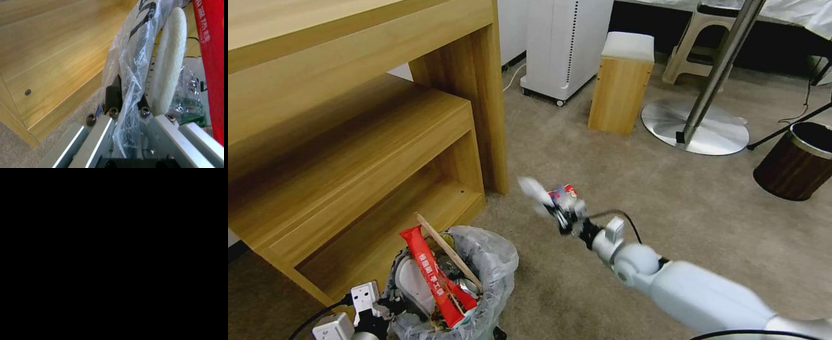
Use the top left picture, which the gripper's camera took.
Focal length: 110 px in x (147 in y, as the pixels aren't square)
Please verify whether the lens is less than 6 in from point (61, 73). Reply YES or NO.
NO
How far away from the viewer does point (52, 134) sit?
approximately 13.1 in
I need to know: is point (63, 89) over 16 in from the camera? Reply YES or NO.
NO
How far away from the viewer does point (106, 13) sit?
approximately 20.9 in
